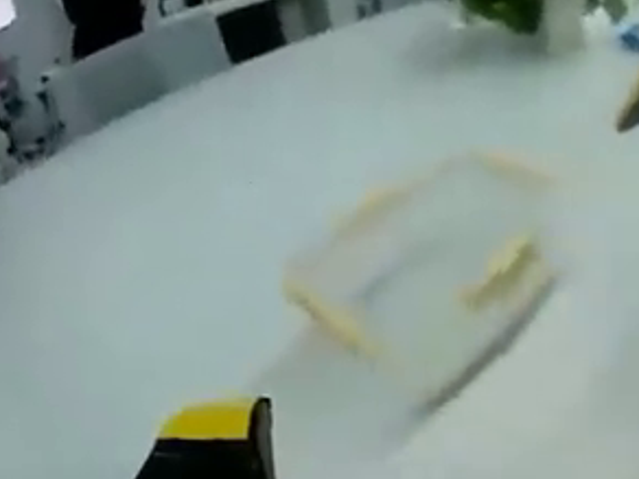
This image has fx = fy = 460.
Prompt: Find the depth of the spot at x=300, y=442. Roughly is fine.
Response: 11 in

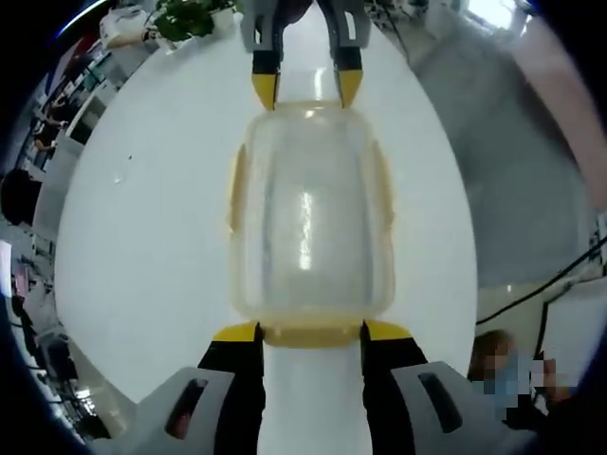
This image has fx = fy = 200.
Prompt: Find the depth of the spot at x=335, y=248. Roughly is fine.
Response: 7 in

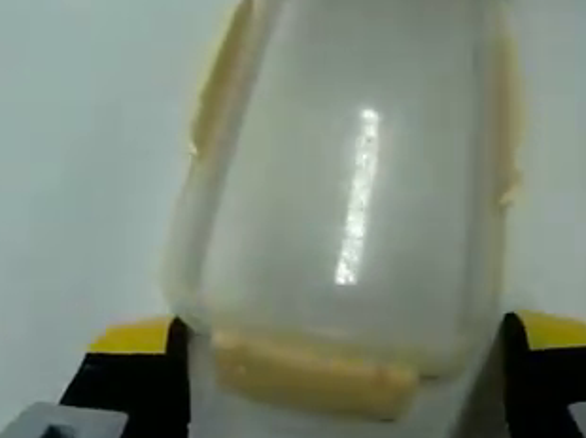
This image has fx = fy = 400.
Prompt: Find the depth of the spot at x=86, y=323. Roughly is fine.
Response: 6 in

